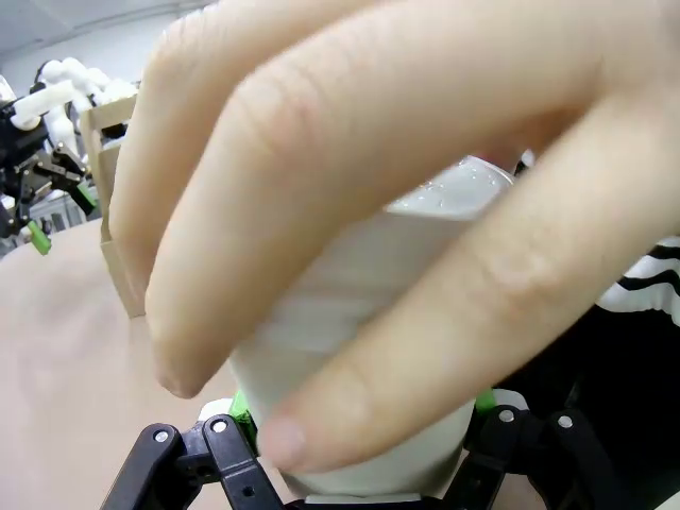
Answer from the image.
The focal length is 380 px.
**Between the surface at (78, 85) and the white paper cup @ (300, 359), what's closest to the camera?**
The white paper cup @ (300, 359)

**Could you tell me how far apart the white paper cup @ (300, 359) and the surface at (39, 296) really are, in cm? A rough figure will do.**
56 cm

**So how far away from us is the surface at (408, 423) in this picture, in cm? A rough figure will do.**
5 cm

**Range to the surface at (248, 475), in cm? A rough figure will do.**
8 cm

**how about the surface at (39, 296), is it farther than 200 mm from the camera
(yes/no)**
Yes

